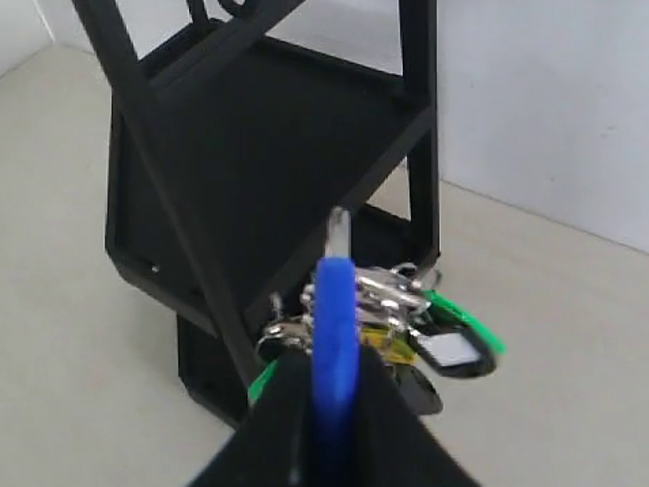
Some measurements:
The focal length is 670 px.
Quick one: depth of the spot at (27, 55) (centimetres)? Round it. about 92 centimetres
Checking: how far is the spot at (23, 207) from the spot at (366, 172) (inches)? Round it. about 18 inches
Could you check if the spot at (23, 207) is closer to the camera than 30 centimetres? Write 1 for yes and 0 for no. 0
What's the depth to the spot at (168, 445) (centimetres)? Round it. about 52 centimetres
